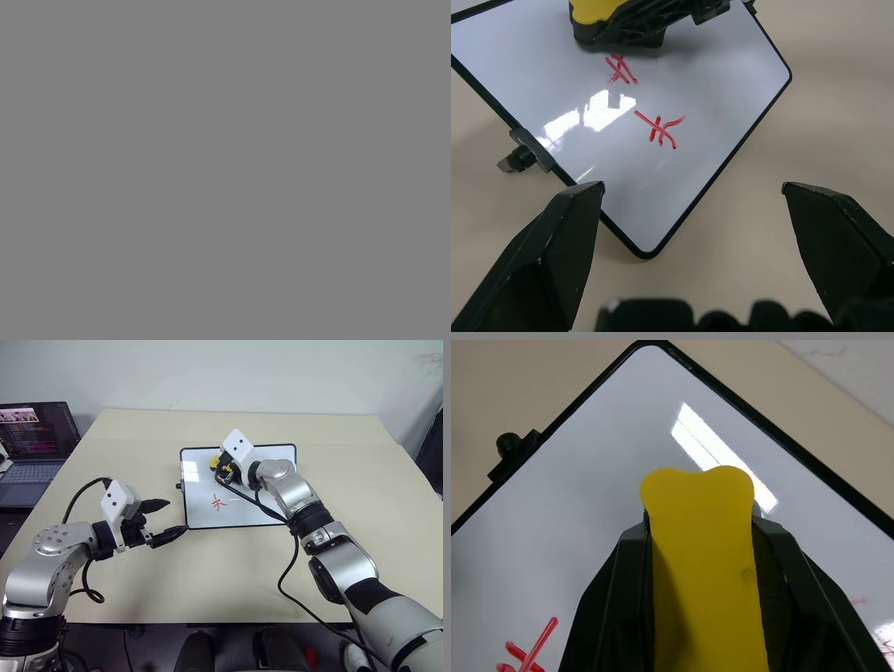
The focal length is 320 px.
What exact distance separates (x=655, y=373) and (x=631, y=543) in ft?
0.25

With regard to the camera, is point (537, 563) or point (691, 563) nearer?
point (691, 563)

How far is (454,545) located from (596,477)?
0.07m

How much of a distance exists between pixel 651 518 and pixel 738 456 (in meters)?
0.04

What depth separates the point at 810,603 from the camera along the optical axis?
6.5 centimetres

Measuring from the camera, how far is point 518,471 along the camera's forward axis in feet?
0.44

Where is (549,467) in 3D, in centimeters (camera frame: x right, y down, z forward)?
(-5.2, -1.6, 13.0)

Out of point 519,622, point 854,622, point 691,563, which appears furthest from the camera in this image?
point 519,622

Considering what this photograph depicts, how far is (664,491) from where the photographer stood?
3.68 inches

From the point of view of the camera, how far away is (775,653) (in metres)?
0.07

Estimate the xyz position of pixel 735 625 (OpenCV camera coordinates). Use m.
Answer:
(0.016, 0.031, 0.082)

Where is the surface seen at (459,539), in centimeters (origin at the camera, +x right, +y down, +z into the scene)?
(-9.2, 1.4, 13.3)

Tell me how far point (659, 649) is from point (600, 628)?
1.12 inches

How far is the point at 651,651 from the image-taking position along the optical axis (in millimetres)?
75

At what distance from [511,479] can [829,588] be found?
0.12m

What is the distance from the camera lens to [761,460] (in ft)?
0.36

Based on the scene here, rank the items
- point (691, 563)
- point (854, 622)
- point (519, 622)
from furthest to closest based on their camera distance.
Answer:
point (519, 622) → point (691, 563) → point (854, 622)

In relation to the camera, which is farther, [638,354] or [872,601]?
[638,354]

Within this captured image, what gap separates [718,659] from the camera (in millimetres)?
82

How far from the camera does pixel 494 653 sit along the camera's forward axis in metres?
0.12

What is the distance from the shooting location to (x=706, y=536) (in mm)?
90

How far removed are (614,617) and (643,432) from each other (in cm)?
7.9

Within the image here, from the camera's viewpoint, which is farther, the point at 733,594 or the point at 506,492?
the point at 506,492
